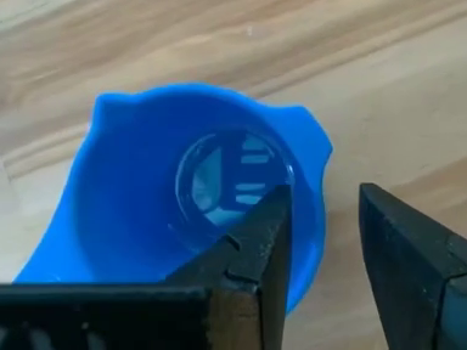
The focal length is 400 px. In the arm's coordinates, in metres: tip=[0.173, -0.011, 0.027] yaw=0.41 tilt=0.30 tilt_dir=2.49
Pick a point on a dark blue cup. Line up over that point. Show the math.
Dark blue cup: pixel (175, 192)
Spot straight below the gripper: (329, 199)
Error right in the picture: about -0.062 m
Error up in the picture: about -0.010 m
Picture right, in the arm's axes = (cos(yaw), sin(yaw)) = (cos(0.41), sin(0.41)) = (0.917, 0.399)
Picture up, in the arm's axes = (-sin(yaw), cos(yaw)) = (-0.399, 0.917)
Move = error right * picture right + error up * picture up = -0.062 * (0.917, 0.399) + (-0.010) * (-0.399, 0.917) = (-0.053, -0.034) m
Goal = tip + move = (0.173, -0.011) + (-0.053, -0.034) = (0.120, -0.045) m
Length of the move = sqrt((-0.053)^2 + (-0.034)^2) = 0.063 m
Lined up already (within 0.02 m)? 0.063 >= 0.02, so no
